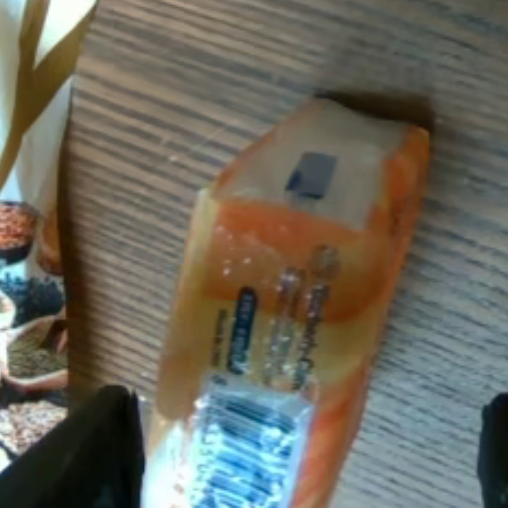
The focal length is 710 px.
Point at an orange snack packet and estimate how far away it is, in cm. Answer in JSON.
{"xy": [312, 204], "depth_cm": 9.0}
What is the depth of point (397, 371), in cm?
14.9
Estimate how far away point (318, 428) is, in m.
0.098
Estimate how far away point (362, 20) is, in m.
0.130
